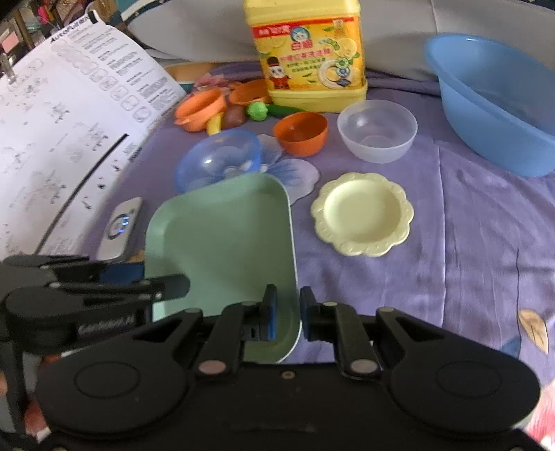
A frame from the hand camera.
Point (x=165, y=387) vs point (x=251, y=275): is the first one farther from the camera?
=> no
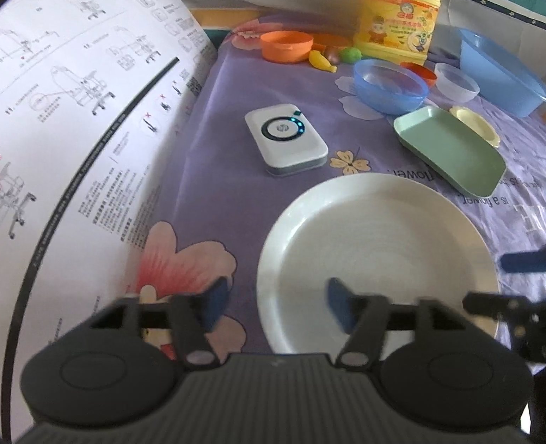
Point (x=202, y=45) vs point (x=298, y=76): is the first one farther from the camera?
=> yes
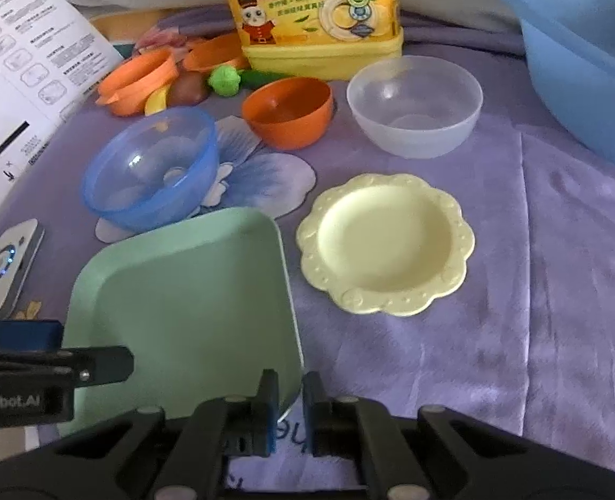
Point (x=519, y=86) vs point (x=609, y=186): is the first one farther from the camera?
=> yes
